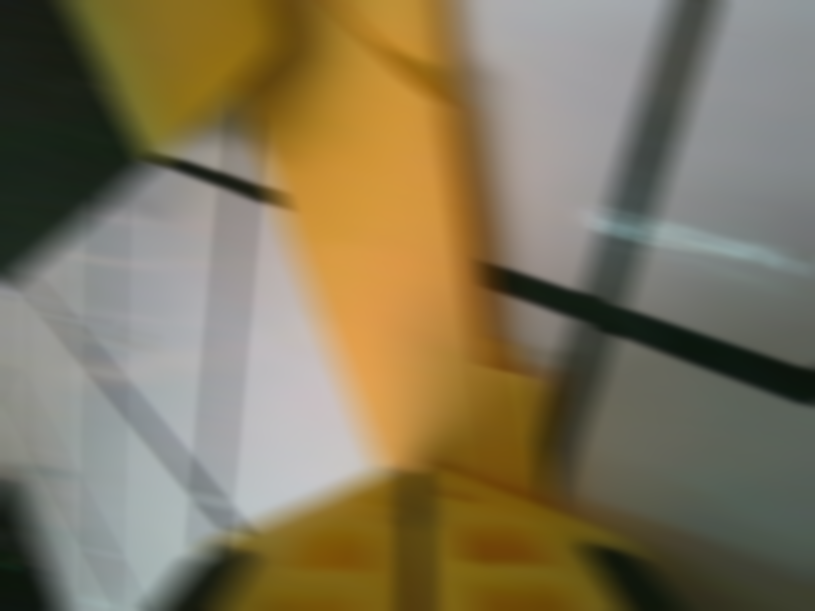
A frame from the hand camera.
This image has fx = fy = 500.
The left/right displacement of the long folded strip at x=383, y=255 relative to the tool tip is 0.6 cm left.
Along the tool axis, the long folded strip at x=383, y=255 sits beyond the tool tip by 2.1 cm.
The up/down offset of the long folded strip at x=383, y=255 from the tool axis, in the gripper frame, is 3.9 cm up.
